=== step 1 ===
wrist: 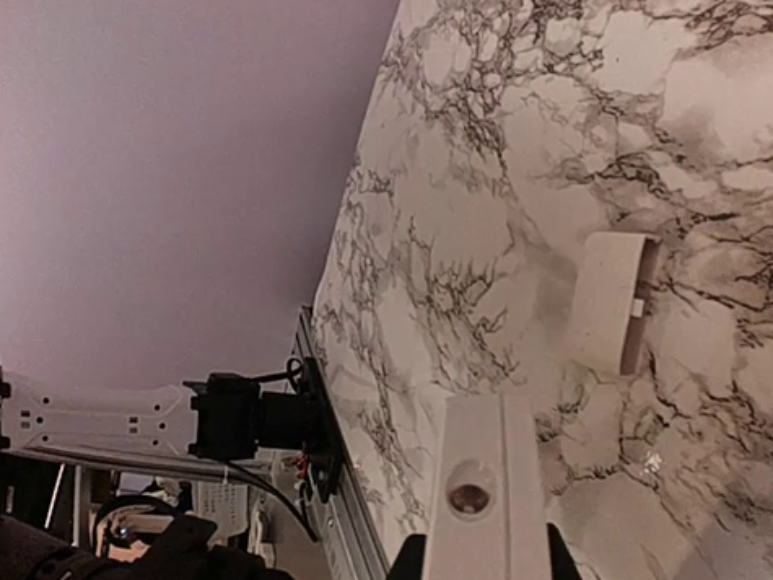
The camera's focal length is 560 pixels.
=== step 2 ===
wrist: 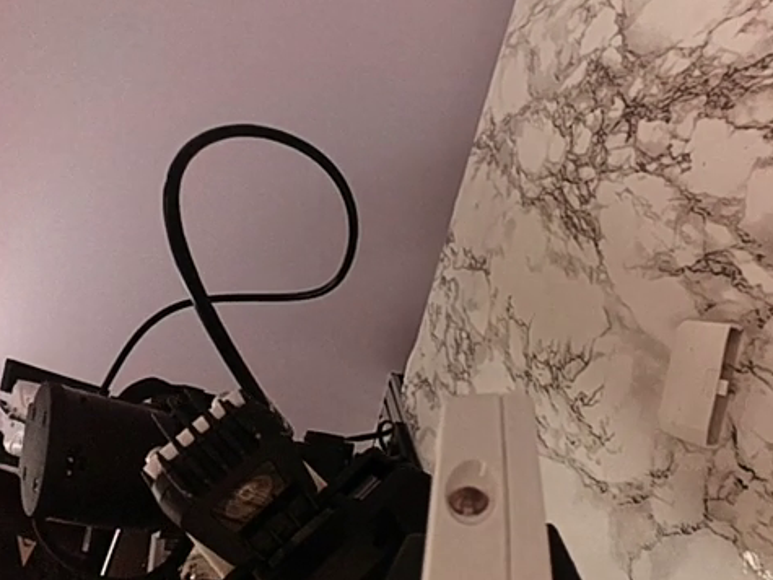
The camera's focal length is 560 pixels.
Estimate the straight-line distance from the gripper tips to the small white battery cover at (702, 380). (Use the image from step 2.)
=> 0.169 m.
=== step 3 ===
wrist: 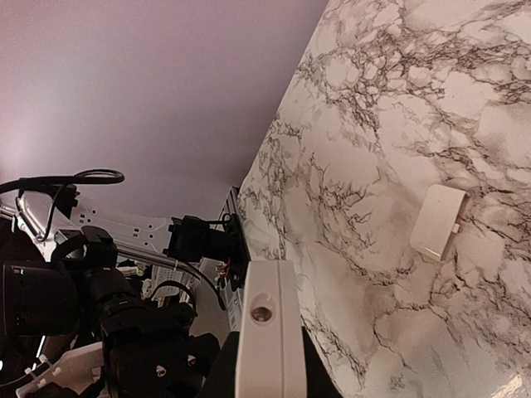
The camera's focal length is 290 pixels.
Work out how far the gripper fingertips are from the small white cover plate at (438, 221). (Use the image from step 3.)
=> 0.162 m.
